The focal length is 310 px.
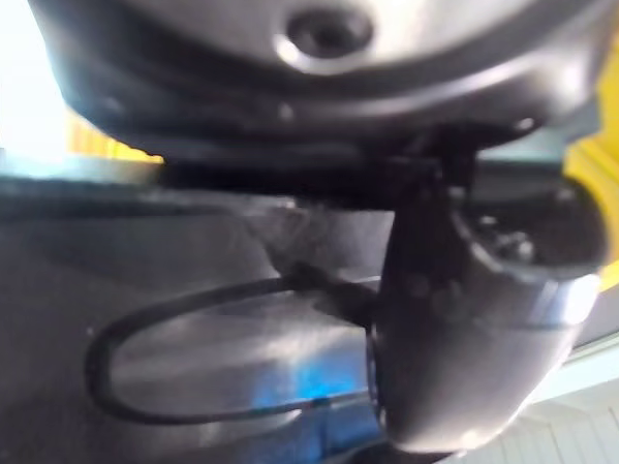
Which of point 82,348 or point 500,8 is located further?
point 82,348

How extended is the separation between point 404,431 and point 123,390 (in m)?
0.079

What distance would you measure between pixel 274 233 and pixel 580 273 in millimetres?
60

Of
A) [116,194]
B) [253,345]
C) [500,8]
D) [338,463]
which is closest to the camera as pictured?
[500,8]

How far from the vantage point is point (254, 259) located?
7.9 cm

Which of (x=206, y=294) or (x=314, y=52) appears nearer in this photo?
(x=314, y=52)

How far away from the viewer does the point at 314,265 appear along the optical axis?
0.271ft

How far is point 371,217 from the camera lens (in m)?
0.080

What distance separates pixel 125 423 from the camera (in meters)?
0.093

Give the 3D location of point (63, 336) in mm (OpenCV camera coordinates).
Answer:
(-60, 26, 76)

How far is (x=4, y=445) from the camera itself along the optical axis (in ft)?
0.279

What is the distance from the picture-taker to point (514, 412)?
6.7cm

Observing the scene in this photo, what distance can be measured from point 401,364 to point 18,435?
109 mm

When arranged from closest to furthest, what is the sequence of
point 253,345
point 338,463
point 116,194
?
point 116,194
point 253,345
point 338,463

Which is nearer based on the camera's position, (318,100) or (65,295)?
(318,100)

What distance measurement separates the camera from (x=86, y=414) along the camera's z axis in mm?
88

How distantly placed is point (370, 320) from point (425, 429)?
0.032 meters

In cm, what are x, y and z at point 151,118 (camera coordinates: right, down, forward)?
(-2.8, -2.0, 5.6)

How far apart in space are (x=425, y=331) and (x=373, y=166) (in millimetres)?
36

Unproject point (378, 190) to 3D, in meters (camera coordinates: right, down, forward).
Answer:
(0.016, -0.010, 0.071)

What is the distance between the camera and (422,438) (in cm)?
7.7

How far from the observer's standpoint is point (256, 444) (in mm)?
113
